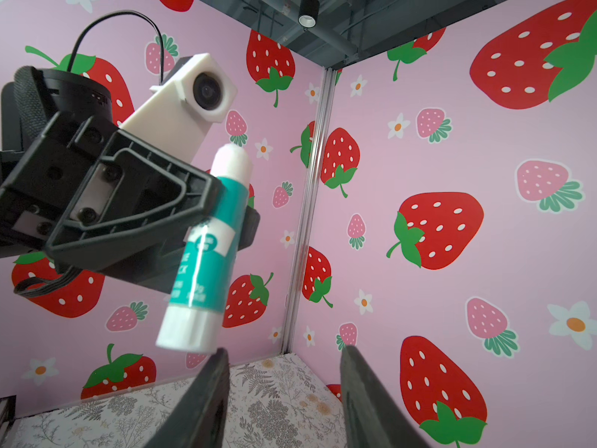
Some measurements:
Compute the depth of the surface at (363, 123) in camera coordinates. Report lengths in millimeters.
776
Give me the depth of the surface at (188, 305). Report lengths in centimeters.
8.9
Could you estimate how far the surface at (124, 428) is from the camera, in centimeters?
52.9
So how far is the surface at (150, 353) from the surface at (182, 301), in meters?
0.780
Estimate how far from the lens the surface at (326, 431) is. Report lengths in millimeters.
638
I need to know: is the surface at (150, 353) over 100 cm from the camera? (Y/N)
N
